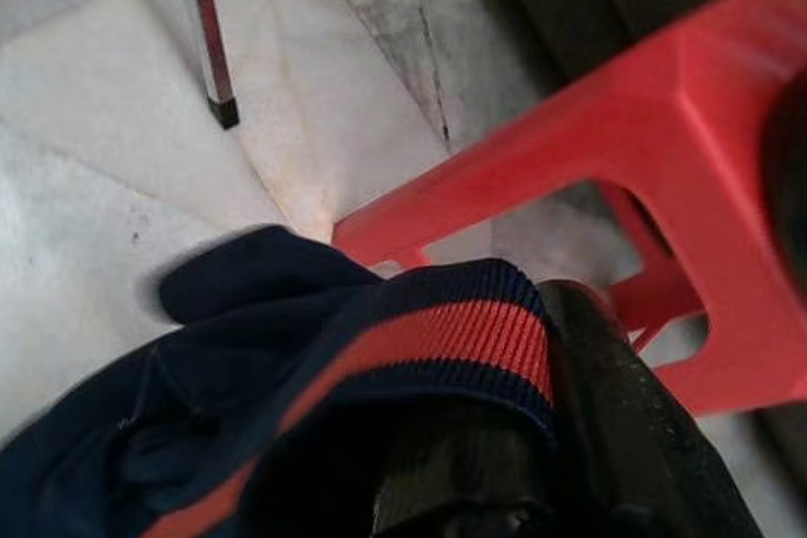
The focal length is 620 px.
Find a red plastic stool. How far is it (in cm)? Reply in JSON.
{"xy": [664, 124], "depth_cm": 39.2}
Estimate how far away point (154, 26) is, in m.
0.673
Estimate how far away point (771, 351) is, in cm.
42.1
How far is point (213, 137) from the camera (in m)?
0.681
